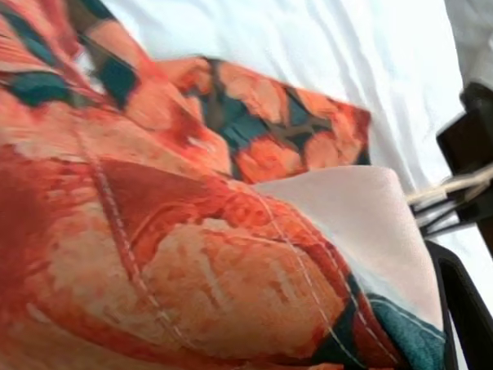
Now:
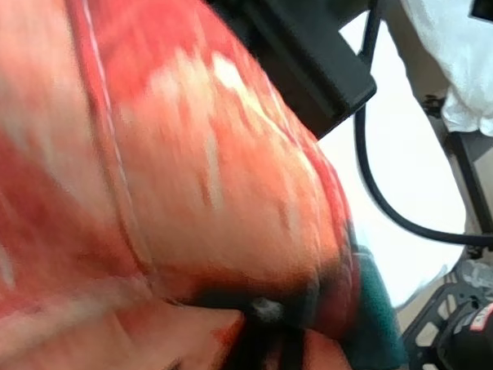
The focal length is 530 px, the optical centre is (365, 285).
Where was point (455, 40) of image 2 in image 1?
out of view
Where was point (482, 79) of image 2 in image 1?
out of view
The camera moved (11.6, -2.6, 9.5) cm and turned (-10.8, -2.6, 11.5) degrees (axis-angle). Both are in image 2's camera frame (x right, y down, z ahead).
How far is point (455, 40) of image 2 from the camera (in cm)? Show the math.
Match in image 1: out of view, so can't triangulate
Estimated depth: about 99.8 cm
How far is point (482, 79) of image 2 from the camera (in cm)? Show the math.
Match in image 1: out of view, so can't triangulate
Estimated depth: about 101.2 cm
